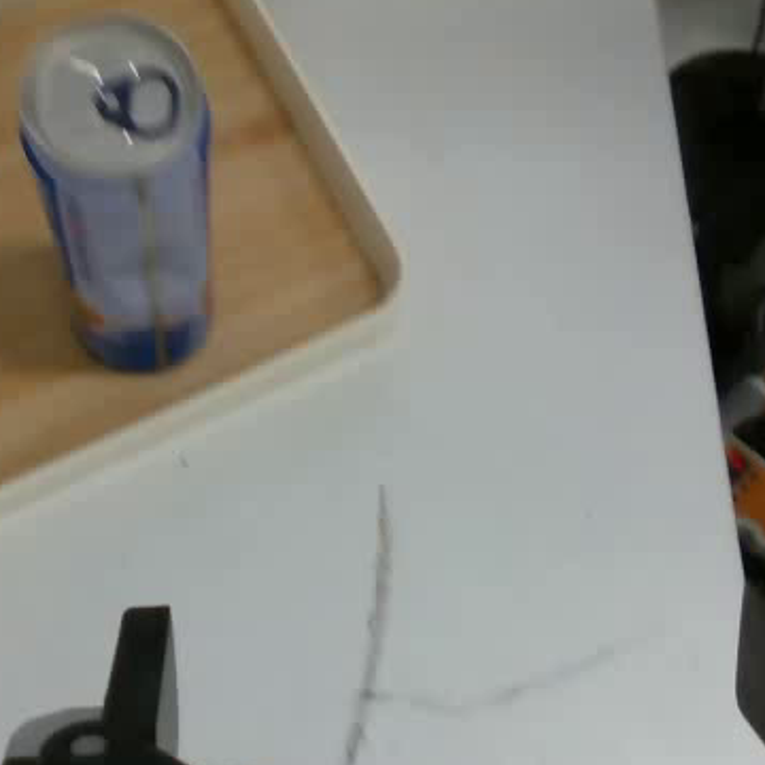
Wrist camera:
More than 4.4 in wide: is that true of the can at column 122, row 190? No.
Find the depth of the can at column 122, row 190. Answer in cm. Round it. 35 cm.
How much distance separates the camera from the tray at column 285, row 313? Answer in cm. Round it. 48 cm.
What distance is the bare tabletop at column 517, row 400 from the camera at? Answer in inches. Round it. 19 in.
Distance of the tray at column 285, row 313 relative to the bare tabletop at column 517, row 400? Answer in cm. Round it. 9 cm.
